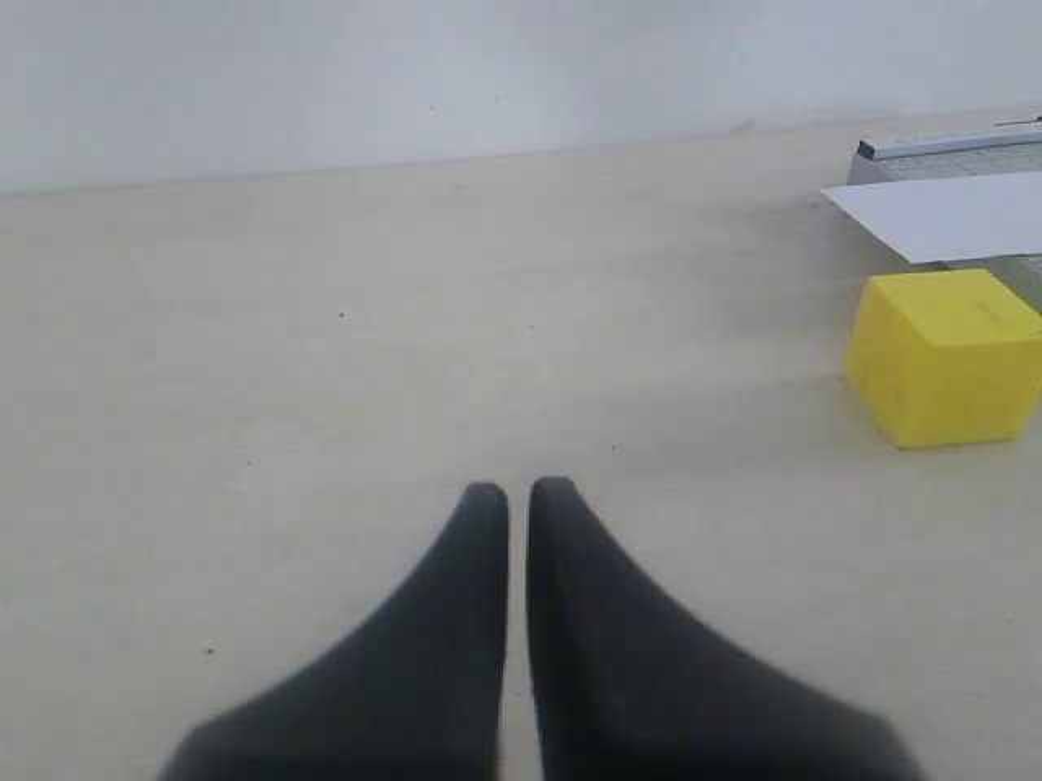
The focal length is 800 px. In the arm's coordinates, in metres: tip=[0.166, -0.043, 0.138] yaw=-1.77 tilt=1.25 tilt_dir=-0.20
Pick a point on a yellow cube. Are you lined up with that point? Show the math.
Yellow cube: pixel (948, 357)
Spot straight below the gripper: below the picture
Error right in the picture ≈ 0.184 m
Error up in the picture ≈ 0.195 m
Picture right, in the arm's axes = (cos(yaw), sin(yaw)) = (cos(-1.77), sin(-1.77)) = (-0.198, -0.980)
Picture up, in the arm's axes = (-sin(yaw), cos(yaw)) = (0.980, -0.198)
Move = error right × picture right + error up × picture up = 0.184 × (-0.198, -0.980) + 0.195 × (0.980, -0.198) = (0.155, -0.219) m
Target = tip + move = (0.166, -0.043) + (0.155, -0.219) = (0.321, -0.262) m
Length of the move = √(0.155² + (-0.219)²) = 0.268 m
Lined up (within 0.02 m)? 0.268 ≥ 0.02, so no
